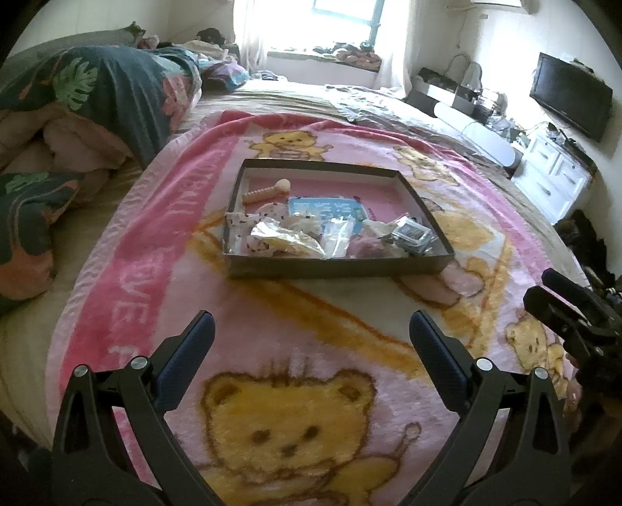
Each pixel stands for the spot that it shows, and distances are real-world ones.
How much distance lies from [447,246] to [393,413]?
23.6 cm

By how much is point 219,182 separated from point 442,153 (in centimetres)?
74.8

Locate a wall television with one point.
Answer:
(572,101)

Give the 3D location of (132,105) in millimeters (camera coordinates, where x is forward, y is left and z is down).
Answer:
(272, 308, -247)

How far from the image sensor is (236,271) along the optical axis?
9.94 inches

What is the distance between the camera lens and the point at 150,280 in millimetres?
237

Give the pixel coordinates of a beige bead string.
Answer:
[266, 191]

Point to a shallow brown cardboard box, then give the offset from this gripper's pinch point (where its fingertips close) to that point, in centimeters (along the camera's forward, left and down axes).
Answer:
(334, 269), offset (13.3, -2.7, -1.2)

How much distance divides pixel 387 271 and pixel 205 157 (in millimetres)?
413

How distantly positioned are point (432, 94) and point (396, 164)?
2.23 m

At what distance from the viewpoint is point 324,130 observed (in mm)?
633

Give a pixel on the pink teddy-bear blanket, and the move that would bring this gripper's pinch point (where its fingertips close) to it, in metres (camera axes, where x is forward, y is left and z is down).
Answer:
(295, 311), offset (0.110, 0.015, 0.031)

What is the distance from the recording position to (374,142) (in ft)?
2.08

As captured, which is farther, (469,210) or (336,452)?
(469,210)

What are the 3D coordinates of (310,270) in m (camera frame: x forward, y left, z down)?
(0.260, 0.000, 0.024)

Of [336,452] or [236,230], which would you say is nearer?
[336,452]

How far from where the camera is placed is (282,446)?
14.1 cm

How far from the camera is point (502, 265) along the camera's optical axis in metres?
0.35

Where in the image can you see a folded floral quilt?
(89, 97)

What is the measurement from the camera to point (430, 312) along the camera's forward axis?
259mm

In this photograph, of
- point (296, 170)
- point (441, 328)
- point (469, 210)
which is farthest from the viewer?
point (469, 210)

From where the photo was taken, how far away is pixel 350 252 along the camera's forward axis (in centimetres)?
28.5

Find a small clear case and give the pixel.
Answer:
[412,234]
